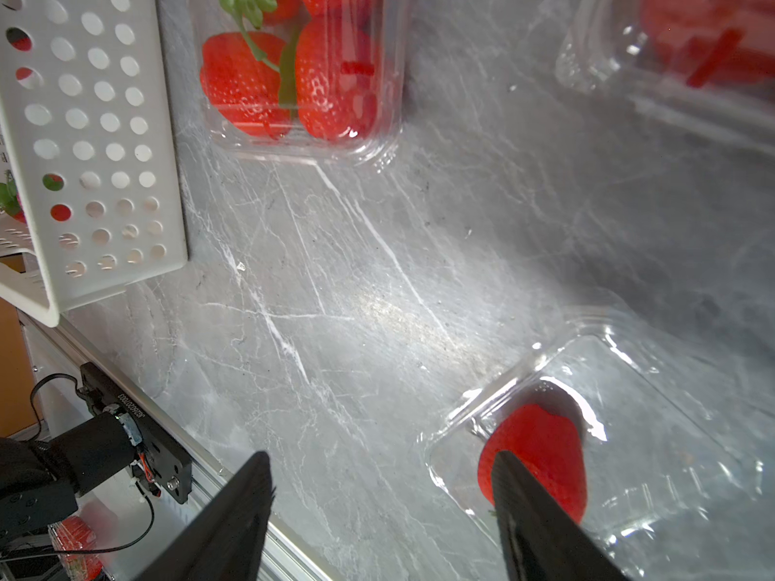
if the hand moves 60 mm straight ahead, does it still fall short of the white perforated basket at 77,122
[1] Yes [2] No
[1]
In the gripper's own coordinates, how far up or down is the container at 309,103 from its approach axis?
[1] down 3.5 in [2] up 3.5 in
[2]
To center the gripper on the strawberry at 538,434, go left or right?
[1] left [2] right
[2]
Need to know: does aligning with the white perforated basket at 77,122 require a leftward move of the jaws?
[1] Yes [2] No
[1]
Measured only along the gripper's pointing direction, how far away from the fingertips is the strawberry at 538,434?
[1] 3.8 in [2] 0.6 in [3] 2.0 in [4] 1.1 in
[4]
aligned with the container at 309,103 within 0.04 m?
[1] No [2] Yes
[1]
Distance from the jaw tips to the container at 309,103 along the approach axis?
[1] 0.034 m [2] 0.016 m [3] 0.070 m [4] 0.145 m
[3]
